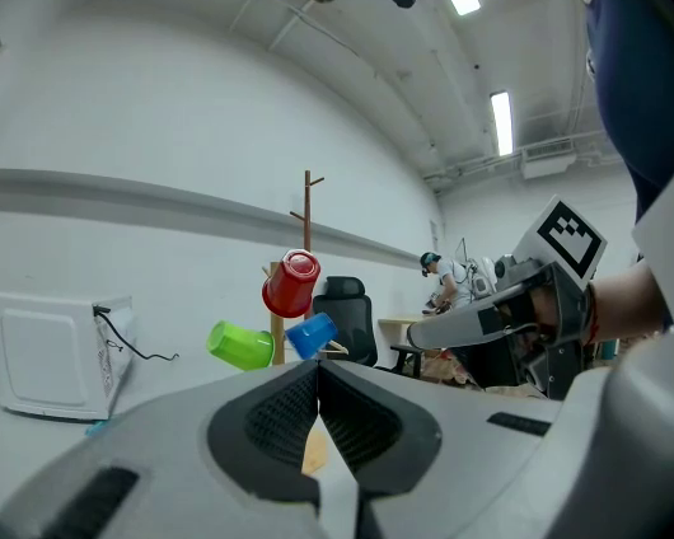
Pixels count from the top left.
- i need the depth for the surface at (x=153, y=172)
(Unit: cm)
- The distance between the lens and the surface at (x=153, y=172) is 57.0 cm.
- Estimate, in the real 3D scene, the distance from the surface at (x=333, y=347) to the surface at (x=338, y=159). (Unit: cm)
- The estimated distance from the surface at (x=338, y=159) to the surface at (x=333, y=347) is 148.8 cm.
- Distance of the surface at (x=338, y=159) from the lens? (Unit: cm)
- The range from the camera to the surface at (x=338, y=159) is 152.7 cm.
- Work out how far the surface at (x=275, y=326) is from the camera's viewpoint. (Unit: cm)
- The surface at (x=275, y=326) lies at roughly 28.1 cm from the camera.
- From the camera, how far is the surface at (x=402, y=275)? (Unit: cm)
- The range from the camera to the surface at (x=402, y=275) is 244.6 cm.
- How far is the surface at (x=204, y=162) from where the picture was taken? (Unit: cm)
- The camera sees the surface at (x=204, y=162) at a depth of 74.8 cm.
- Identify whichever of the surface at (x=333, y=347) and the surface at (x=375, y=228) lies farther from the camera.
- Of the surface at (x=333, y=347) and the surface at (x=375, y=228), the one sitting further away is the surface at (x=375, y=228).
